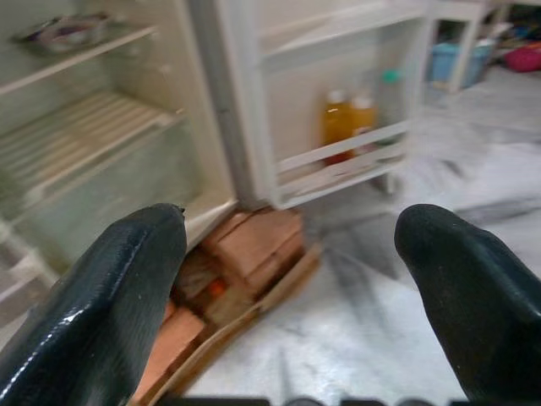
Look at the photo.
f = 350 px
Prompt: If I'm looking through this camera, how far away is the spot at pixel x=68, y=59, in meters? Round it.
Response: 0.55 meters

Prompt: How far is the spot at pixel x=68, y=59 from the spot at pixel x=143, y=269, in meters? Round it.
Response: 0.61 meters

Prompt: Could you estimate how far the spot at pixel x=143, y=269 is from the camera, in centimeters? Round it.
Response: 7 centimeters

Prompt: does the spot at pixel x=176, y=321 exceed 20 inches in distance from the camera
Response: yes

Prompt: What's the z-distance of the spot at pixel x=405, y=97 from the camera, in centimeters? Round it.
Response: 73 centimeters

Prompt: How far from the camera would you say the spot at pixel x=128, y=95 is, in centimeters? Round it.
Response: 80 centimeters

